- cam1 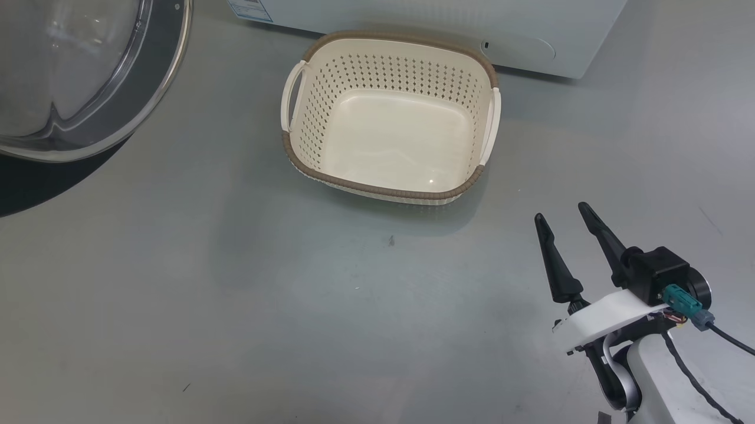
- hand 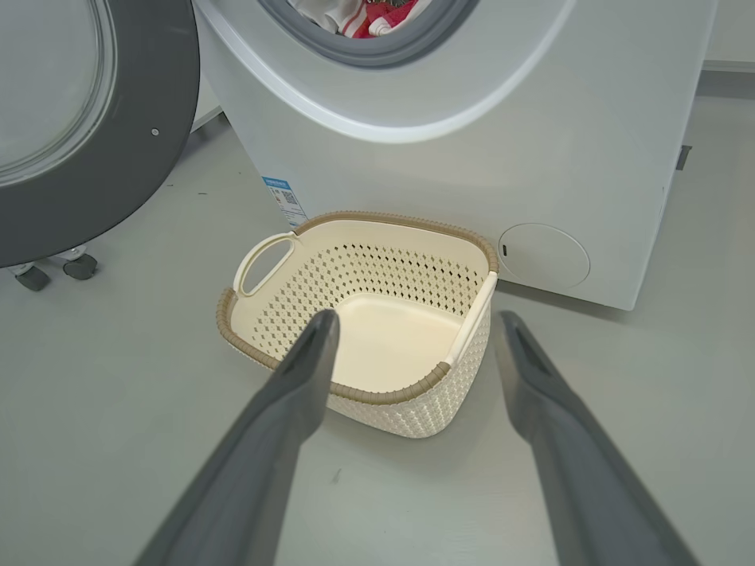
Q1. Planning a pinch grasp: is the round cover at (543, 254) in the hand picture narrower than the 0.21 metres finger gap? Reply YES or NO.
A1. YES

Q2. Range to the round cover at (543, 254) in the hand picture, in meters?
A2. 0.434 metres

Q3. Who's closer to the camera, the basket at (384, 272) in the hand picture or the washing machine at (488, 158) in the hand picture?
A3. the washing machine

